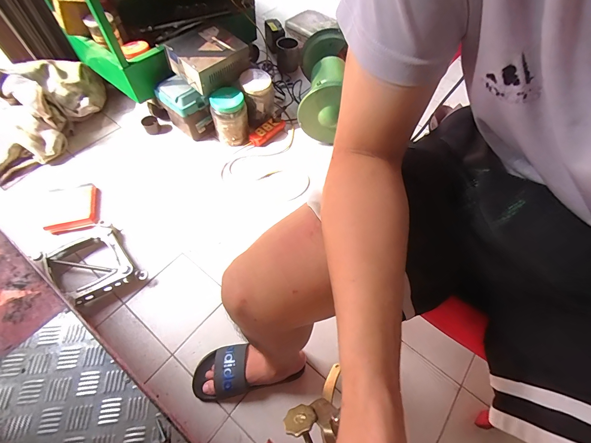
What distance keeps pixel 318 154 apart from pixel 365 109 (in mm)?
821

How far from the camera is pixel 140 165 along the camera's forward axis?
999mm

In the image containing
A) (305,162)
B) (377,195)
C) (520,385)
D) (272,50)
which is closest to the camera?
(377,195)

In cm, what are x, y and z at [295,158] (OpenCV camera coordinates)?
(0.1, -22.7, 105.1)

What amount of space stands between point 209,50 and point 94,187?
55.2 centimetres

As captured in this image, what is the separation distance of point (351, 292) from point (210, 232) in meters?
0.73

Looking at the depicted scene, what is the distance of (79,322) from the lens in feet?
1.86

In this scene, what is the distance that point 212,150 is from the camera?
1036mm

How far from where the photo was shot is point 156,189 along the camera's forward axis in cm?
95.8

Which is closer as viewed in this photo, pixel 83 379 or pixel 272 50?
pixel 83 379

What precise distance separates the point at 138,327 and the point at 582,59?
0.87m

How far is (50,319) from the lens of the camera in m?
0.56

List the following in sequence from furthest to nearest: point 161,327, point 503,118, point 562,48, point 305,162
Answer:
point 305,162
point 161,327
point 503,118
point 562,48

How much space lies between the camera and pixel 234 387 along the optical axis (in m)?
0.63

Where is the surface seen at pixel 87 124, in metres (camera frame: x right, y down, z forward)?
(-0.725, -0.340, 1.016)

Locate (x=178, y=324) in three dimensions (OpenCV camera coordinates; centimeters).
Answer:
(-29.9, 26.4, 74.3)

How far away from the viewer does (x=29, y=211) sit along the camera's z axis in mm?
819

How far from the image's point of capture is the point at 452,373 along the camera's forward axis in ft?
2.40

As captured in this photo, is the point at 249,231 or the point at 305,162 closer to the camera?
the point at 249,231

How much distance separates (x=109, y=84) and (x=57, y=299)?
2.739 feet

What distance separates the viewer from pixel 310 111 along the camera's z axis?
3.140 ft

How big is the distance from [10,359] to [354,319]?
66.2 cm

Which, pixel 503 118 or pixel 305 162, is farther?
pixel 305 162
